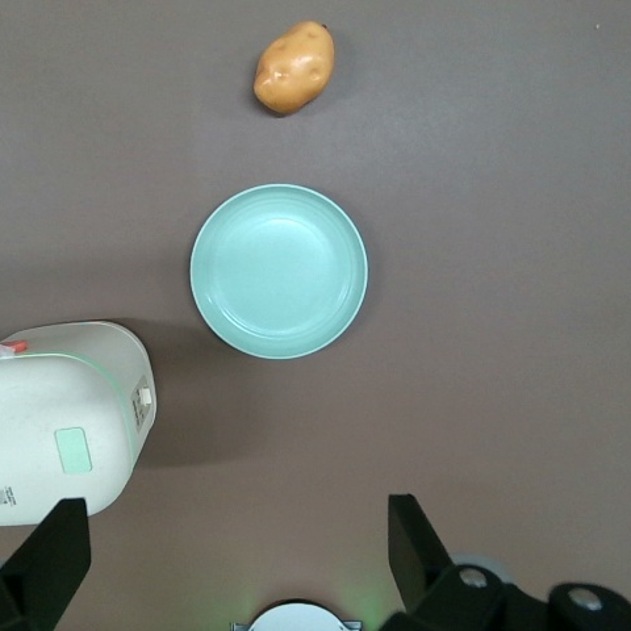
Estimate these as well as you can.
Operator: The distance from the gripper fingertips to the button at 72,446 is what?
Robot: Approx. 34.5 centimetres
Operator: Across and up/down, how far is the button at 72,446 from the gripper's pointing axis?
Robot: Left 17.2 centimetres / down 9.9 centimetres
